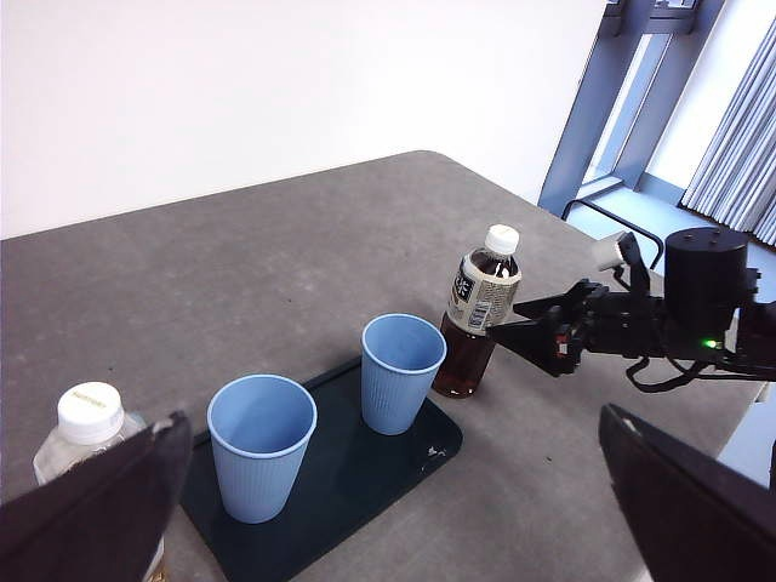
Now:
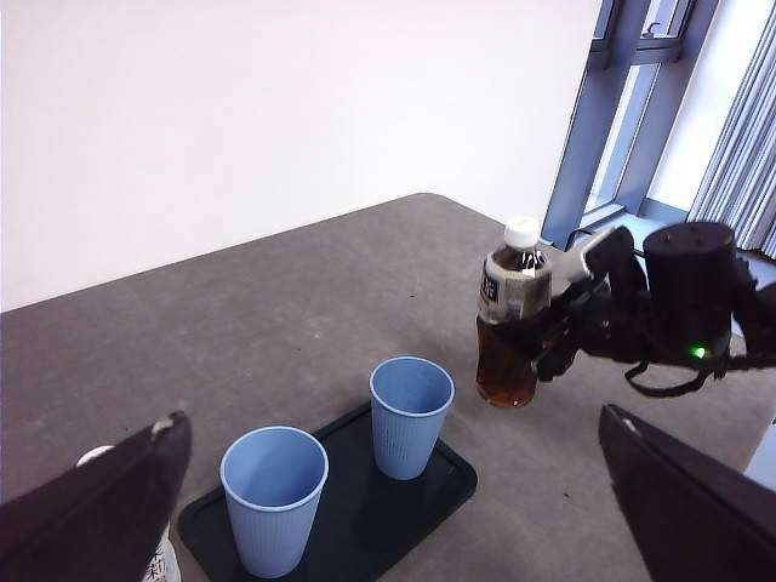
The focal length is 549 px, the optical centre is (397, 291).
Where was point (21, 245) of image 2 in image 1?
[6, 175]
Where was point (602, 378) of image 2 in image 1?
hidden
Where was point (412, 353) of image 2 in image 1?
[405, 311]
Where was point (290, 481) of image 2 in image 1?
[277, 429]
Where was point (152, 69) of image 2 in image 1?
out of view
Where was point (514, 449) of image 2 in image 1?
[500, 411]
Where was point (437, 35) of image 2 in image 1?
out of view
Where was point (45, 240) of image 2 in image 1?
[31, 171]
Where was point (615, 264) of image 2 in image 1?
moved
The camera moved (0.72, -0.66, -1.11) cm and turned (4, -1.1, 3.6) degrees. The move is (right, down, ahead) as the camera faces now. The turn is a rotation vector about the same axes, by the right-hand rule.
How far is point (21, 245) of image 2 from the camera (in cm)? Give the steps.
Same point in image 1: (6, 175)
Lens distortion: small
With the camera's turn undone = (6, 175) rotated by (-4, 1.1, -3.6) degrees = (21, 239)
Shift in y = 239 - 245 = -6 px, too small to triangulate
Depth by eye: about 70.8 cm
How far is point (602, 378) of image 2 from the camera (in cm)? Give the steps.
Same point in image 1: hidden, so can't triangulate
Depth by eye: about 76.9 cm
